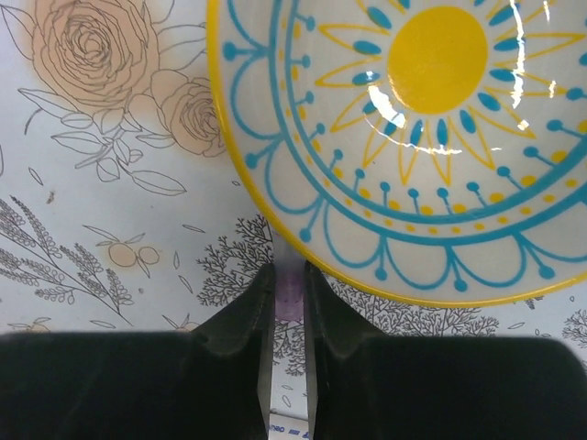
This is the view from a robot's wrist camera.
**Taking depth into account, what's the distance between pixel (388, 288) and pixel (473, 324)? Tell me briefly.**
About 9.8 cm apart.

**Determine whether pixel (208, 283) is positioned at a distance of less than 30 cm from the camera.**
Yep.

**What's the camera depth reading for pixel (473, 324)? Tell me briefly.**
Around 16.6 cm.

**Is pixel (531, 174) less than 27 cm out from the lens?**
Yep.

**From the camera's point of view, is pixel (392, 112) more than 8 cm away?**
Yep.

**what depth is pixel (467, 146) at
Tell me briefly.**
I'd estimate 11.9 cm.

